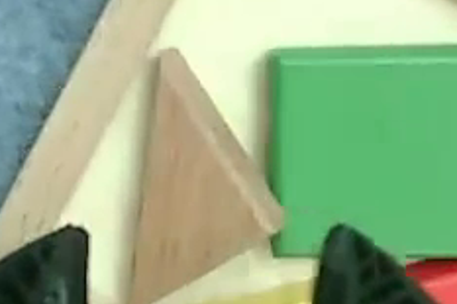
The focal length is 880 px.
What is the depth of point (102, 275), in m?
0.160
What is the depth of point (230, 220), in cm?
14.1
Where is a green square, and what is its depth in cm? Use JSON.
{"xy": [379, 148], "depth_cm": 14.3}
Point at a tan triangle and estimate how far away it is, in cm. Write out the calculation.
Location: (208, 204)
Endpoints: (144, 180), (272, 196)
Apparent size = sqrt((272 - 144)^2 + (196 - 180)^2) = 129 px
Physical size: about 2.2 cm
Depth = focal length * physical size / apparent size = 880 * 2.2 / 129 = 15.0 cm
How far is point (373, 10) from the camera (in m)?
0.146
